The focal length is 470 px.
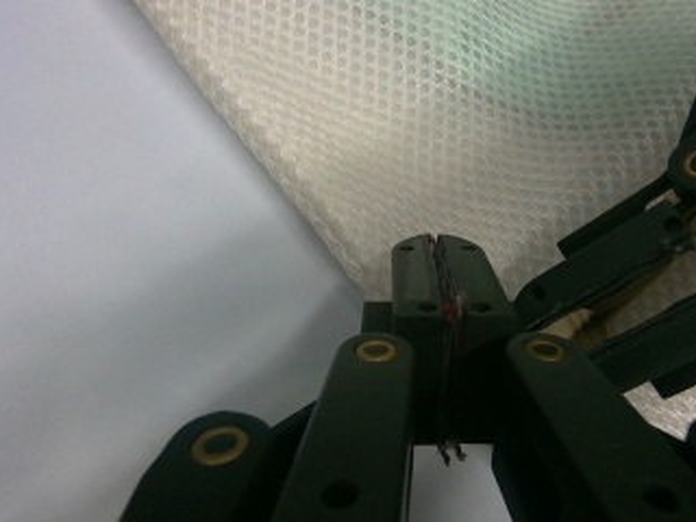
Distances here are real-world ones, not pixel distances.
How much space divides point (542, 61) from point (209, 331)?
0.129 meters

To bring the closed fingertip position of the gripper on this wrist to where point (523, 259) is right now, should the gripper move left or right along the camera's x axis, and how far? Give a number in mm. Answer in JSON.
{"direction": "right", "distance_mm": 25}

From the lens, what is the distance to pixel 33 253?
0.115 metres

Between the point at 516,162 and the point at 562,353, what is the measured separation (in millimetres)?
81

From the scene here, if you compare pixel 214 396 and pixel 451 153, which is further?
pixel 451 153

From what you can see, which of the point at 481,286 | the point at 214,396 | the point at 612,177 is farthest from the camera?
the point at 612,177

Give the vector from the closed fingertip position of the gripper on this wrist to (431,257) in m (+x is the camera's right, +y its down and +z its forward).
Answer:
(-0.003, -0.003, -0.019)

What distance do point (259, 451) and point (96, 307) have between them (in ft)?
0.237

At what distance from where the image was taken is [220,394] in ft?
0.344

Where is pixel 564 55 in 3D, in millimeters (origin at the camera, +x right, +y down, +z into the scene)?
(71, -67, 148)

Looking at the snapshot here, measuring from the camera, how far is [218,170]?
12.8cm

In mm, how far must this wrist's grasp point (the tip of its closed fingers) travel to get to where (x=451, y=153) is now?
41

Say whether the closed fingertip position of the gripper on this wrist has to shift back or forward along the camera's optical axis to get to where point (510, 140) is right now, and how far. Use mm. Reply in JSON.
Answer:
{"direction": "forward", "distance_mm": 25}

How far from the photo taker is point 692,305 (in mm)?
82

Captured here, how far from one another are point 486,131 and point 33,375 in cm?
12.7

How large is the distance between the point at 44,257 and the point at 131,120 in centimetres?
4.3

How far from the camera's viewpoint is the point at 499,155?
0.133m

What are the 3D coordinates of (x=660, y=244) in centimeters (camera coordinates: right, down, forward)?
(5.7, -0.3, 8.1)

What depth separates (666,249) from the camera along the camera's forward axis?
3.18 inches

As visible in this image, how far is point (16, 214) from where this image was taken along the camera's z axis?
119mm

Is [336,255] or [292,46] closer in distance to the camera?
[336,255]

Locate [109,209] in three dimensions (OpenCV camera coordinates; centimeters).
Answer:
(-5.8, -1.3, 12.1)

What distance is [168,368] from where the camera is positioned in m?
0.106

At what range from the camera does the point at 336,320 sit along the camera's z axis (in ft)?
0.370

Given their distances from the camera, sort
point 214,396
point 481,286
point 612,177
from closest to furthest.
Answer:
point 481,286
point 214,396
point 612,177

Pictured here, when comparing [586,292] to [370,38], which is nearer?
[586,292]
